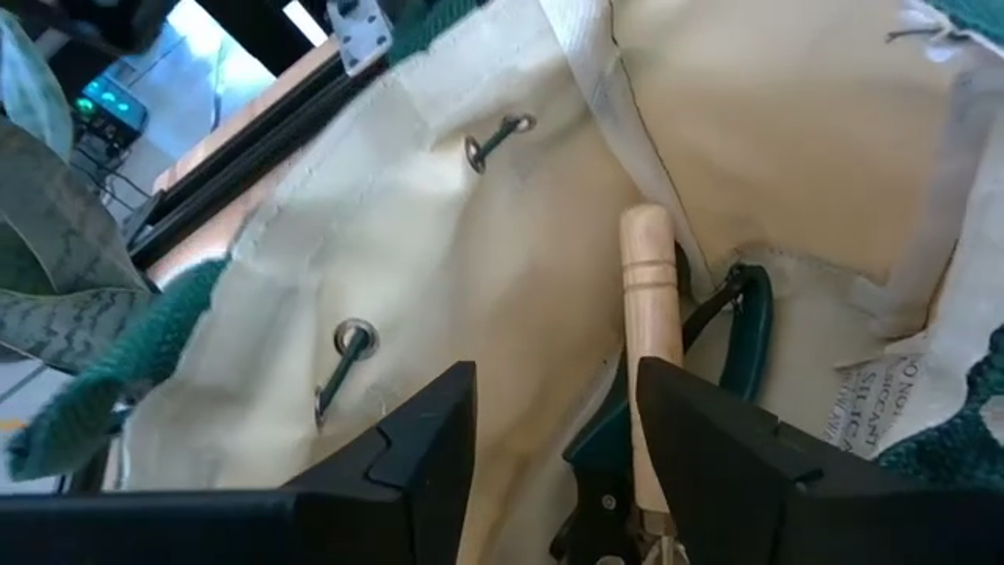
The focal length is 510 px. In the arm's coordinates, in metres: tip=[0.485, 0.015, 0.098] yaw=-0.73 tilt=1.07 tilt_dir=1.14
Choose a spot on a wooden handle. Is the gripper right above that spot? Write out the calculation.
Wooden handle: at (653, 284)
Where the gripper would land: (639, 457)
Offset right in the picture: about 0.020 m
Offset up in the picture: about 0.036 m
Picture right, in the arm's axes = (cos(yaw), sin(yaw)) = (cos(-0.73), sin(-0.73)) = (0.745, -0.667)
Picture up, in the arm's axes = (-sin(yaw), cos(yaw)) = (0.667, 0.745)
Move = offset right * picture right + offset up * picture up = 0.020 * (0.745, -0.667) + 0.036 * (0.667, 0.745) = (0.039, 0.013) m
New position = tip + move = (0.485, 0.015) + (0.039, 0.013) = (0.524, 0.028) m
Length of the move = sqrt(0.039^2 + 0.013^2) = 0.041 m
Lined up (within 0.02 m)? 0.041 >= 0.02, so no
